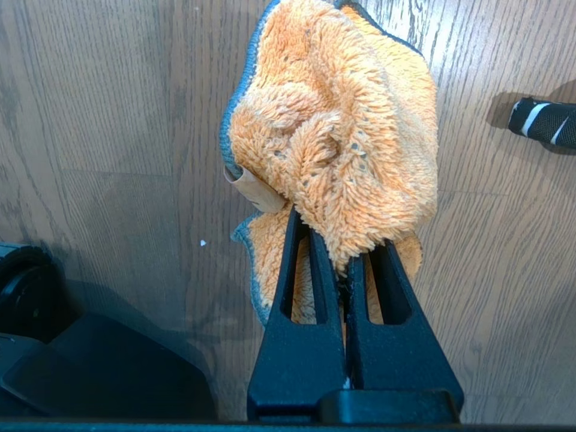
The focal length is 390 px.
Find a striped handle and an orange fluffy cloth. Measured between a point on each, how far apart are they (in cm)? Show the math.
Striped handle: at (563, 125), depth ≈ 31.1 cm
Orange fluffy cloth: at (309, 74), depth ≈ 12.8 cm
Offset across the image ≈ 21.2 cm
Depth offset = 31.1 − 12.8 = 18.3 cm
Straight-line distance = √(offset across the image² + depth offset²) = √(21.2² + 18.3²) = 28.0 cm
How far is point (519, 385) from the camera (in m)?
0.54
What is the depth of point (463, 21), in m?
0.36
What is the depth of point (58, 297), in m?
0.48
